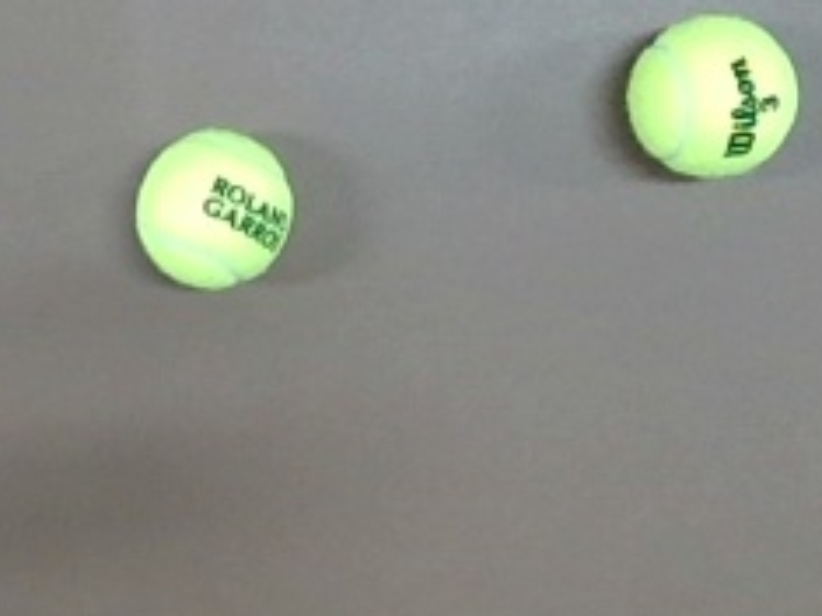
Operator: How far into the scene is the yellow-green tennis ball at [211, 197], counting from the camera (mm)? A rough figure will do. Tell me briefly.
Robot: 563 millimetres from the camera.
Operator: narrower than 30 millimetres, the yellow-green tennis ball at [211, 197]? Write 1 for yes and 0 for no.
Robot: 0
